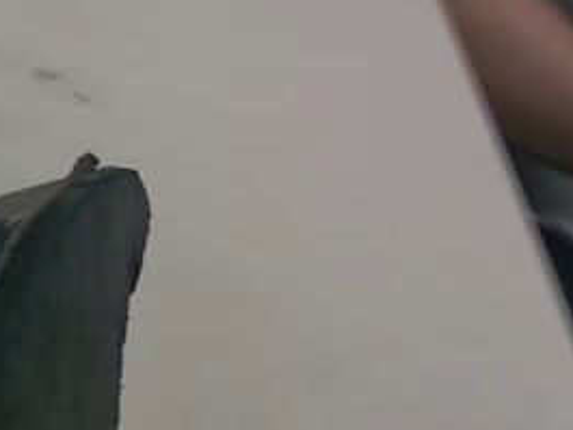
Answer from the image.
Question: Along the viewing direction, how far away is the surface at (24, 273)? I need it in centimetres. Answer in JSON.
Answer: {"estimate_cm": 6.9}

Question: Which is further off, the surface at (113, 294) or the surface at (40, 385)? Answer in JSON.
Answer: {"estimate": "surface at (113, 294)"}

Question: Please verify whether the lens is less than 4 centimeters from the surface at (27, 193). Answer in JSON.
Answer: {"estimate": false}

